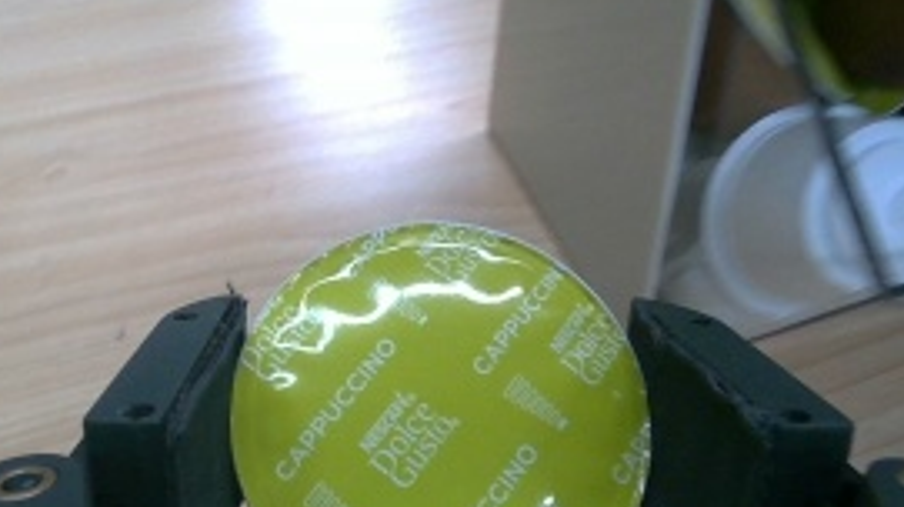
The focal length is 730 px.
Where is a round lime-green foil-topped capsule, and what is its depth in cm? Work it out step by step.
Position in the image: (441, 421)
Edge pixels: (235, 428), (648, 428)
Apparent span = 648 − 235 = 413 px
Real span ≈ 4.8 cm
Depth = focal length × real span ÷ apparent span = 730 × 4.8 ÷ 413 = 8.5 cm
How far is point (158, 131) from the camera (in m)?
0.287
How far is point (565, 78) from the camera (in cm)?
21.5
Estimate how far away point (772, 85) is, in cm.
16.2
